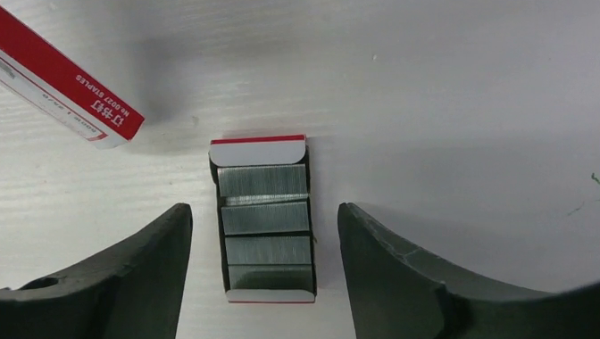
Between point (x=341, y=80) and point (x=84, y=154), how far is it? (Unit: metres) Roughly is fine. 0.12
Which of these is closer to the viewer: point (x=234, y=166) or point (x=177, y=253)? point (x=177, y=253)
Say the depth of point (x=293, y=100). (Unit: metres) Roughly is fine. 0.16
